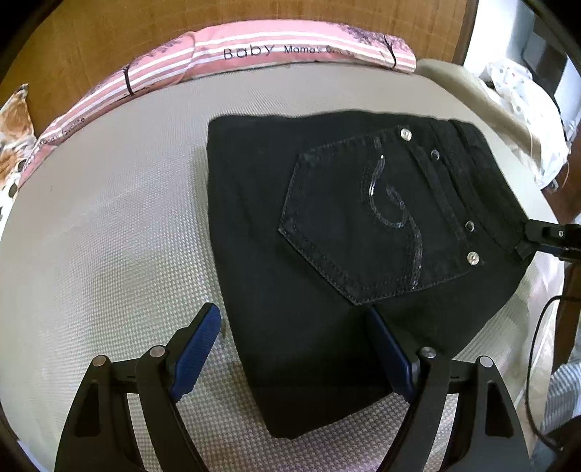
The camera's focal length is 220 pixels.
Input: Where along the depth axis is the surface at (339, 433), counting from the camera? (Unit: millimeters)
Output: Around 96 mm.
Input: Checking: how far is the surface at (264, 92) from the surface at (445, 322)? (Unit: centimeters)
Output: ~35.0 cm
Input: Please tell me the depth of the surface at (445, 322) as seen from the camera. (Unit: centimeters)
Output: The camera is 11.3 cm from the surface at (445, 322).
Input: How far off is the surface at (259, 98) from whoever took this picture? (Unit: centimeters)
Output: Roughly 26.5 cm from the viewpoint.
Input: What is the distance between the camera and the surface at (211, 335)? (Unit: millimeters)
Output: 103 mm from the camera.
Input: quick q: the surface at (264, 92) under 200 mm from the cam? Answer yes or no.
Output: no
